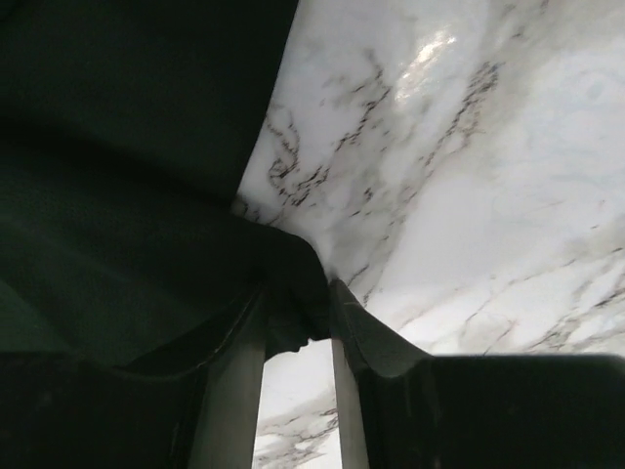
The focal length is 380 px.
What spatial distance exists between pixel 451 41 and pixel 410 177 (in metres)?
0.039

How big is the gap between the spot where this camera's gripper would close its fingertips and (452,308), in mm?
64

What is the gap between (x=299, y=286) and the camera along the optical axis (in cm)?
14.4

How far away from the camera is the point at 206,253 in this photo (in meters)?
0.133

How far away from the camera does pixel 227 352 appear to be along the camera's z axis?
0.262 ft

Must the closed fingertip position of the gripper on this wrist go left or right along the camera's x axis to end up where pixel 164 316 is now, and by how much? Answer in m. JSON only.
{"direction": "left", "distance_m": 0.054}

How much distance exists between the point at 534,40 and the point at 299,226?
8.3 cm

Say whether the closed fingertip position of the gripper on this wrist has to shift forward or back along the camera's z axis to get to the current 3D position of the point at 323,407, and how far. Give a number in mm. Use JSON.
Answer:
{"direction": "forward", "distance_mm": 67}

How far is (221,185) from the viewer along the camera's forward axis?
4.74 inches

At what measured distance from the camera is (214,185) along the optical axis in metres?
0.120

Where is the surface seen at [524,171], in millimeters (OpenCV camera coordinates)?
(63, -20, 114)

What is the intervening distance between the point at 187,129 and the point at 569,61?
0.101 metres

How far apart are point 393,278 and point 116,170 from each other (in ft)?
0.335

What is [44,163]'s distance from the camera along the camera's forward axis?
0.114 metres

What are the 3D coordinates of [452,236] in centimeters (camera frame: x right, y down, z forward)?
(4.8, -0.1, 13.2)

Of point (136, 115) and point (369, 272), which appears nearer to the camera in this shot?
point (136, 115)

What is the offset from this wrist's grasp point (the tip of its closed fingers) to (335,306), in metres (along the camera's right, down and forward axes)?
(0.013, 0.002, -0.031)

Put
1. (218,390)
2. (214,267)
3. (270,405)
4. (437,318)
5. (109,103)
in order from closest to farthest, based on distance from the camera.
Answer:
(218,390) → (109,103) → (214,267) → (437,318) → (270,405)

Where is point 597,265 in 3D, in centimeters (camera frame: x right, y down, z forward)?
(10.3, 0.9, 13.7)

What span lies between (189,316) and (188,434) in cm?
9.7

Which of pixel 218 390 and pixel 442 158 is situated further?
pixel 442 158

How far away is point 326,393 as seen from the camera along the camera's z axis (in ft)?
0.672

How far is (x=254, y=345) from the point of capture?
108 millimetres

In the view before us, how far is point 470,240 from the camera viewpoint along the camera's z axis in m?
0.133

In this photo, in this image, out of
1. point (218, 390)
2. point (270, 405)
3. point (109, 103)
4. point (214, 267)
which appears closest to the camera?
point (218, 390)

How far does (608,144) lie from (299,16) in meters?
0.093
